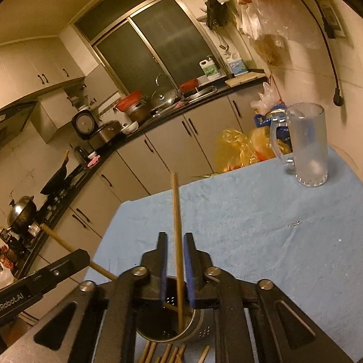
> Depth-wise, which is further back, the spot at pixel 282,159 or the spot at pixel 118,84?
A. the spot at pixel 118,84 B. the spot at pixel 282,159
A.
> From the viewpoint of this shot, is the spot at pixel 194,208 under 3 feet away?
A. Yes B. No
A.
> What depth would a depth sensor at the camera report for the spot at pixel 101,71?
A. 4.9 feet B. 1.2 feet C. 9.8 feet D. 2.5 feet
A.
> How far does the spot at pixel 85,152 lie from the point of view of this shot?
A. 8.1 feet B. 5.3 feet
B.
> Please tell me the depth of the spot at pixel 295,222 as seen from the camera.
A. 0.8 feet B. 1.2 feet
A.
